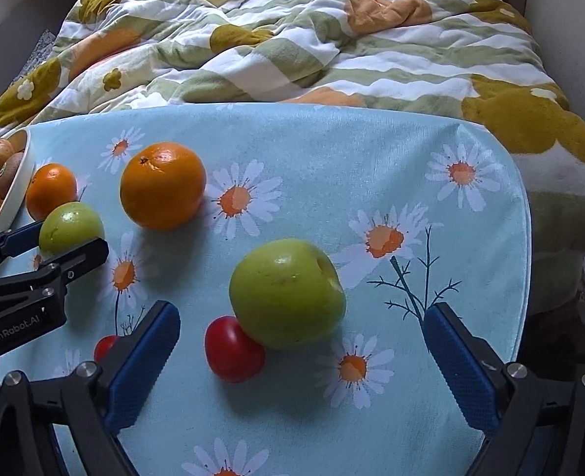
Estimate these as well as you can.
- measured depth of pixel x=270, y=141: 21.3 cm
- spatial distance pixel x=180, y=451 to pixel x=460, y=97: 49.3 cm
- shallower of pixel x=233, y=253 and pixel x=354, y=54: pixel x=233, y=253
- pixel x=266, y=355 depth from viewpoint: 15.5 cm
- distance camera to pixel x=180, y=451: 13.8 cm
- pixel x=56, y=106 distance from viewpoint: 61.9 cm
- pixel x=460, y=97 depth from viewpoint: 34.8 cm
